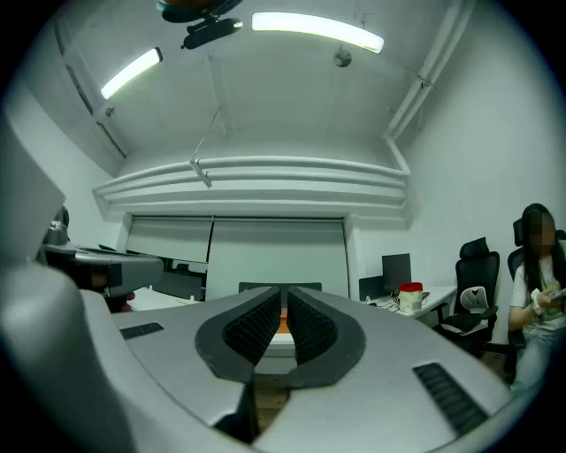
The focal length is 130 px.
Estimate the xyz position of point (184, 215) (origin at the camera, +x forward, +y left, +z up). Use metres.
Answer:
(1.730, 1.490, 0.105)

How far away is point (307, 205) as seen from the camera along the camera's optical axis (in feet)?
5.343

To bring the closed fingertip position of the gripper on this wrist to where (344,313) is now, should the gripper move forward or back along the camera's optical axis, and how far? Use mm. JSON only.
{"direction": "back", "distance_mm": 45}

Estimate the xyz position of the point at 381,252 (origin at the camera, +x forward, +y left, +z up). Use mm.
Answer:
(1453, -1229, -381)

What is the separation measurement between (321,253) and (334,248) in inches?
7.74

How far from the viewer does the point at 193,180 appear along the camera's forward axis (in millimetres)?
1341

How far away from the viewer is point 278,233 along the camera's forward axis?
1.727 meters

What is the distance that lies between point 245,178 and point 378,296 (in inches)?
77.34

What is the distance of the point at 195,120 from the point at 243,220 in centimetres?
201.4

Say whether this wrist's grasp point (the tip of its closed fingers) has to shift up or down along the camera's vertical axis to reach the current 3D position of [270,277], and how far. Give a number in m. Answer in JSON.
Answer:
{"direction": "down", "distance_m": 0.603}

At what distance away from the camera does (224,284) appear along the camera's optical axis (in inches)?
58.11

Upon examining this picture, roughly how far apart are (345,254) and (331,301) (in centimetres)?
178.0

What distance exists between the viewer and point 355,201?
1.700 meters

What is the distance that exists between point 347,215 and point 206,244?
1.926 meters

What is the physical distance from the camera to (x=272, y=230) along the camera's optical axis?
5.696ft

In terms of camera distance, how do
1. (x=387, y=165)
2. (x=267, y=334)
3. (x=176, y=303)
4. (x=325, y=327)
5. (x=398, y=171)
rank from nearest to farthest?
(x=325, y=327)
(x=267, y=334)
(x=176, y=303)
(x=398, y=171)
(x=387, y=165)

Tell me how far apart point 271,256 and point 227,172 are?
1094 millimetres

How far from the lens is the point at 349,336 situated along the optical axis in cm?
4.3

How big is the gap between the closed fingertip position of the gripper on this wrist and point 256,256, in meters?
1.586

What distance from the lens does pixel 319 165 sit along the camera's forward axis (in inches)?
46.02

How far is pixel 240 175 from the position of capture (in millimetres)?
1326

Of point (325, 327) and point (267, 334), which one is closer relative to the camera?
point (325, 327)

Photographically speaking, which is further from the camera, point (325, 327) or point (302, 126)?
point (302, 126)

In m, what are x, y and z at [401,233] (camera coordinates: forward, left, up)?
(1.556, -1.672, -0.153)

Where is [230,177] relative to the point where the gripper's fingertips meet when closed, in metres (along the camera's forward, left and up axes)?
(1.238, 0.572, 0.539)

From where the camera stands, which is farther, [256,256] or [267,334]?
[256,256]

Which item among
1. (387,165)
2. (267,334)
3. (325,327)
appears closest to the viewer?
(325,327)
